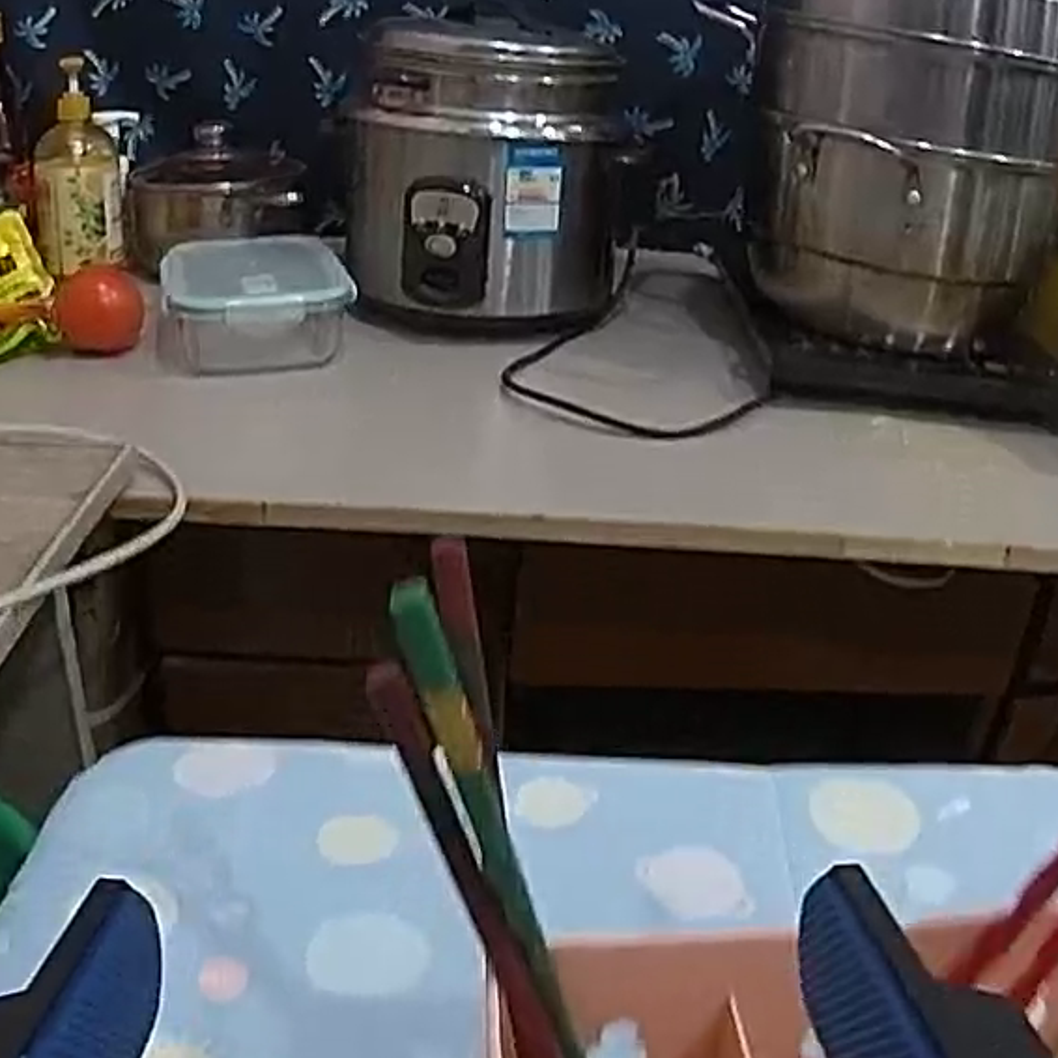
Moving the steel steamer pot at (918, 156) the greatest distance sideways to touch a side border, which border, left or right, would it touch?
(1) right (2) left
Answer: (2) left
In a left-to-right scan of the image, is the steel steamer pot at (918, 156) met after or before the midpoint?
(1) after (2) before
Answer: (1) after
